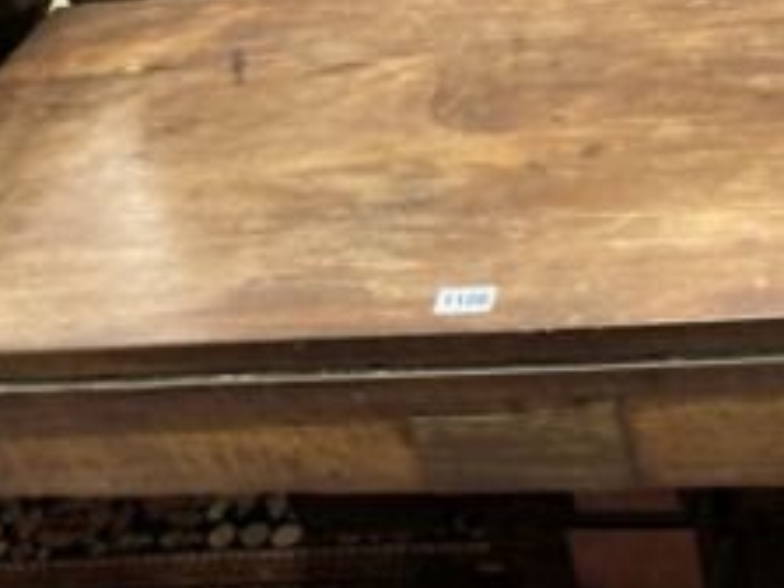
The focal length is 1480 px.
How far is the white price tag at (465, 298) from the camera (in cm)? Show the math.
Opposite edges: (433, 302), (498, 298)
True size ≈ 3.7 cm
Size in the image = √((498 − 433)² + (302 − 298)²) = 65 px
Distance = focal length × true size / size in the image = 1480 × 3.7 / 65 = 84.2 cm
